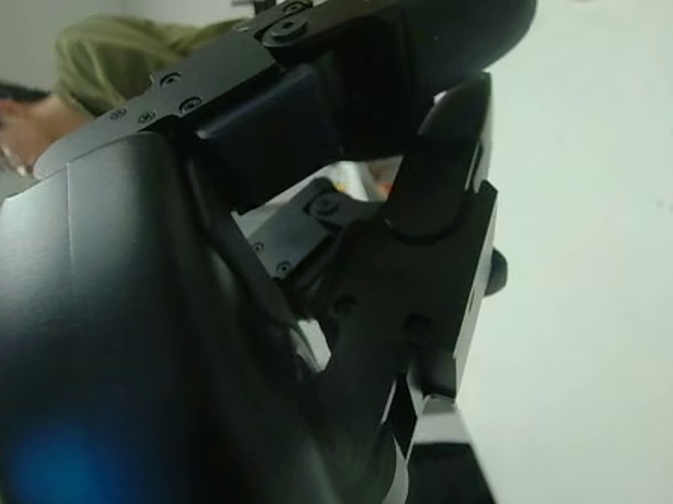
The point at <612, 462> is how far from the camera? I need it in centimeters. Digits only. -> 34.3
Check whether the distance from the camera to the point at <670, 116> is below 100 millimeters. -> no
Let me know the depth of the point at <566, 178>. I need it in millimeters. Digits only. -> 346
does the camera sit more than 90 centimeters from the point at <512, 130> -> no
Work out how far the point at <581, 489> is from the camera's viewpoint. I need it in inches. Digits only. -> 15.5
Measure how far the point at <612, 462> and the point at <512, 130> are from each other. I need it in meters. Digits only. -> 0.290
